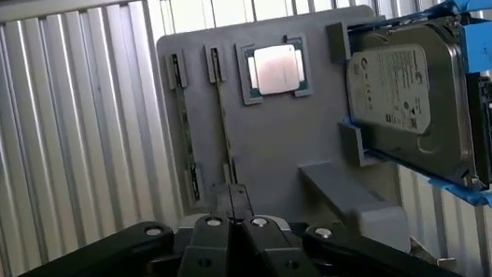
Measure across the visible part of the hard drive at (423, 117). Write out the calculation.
Real size: about 10.2 cm
Opposite edges: (412, 20), (431, 175)
Size in pixels = sqrt((431 - 412)^2 + (175 - 20)^2) = 156 px
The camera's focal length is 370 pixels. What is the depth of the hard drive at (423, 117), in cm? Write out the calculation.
Depth = focal length * real size / size in pixels = 370 * 10.2 / 156 = 24.2 cm
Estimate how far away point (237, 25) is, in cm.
34.8
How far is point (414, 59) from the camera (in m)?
0.236
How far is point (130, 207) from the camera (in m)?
0.364
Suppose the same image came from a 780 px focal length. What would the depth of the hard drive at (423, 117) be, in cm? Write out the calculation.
Depth = focal length * real size / size in pixels = 780 * 10.2 / 156 = 51.0 cm
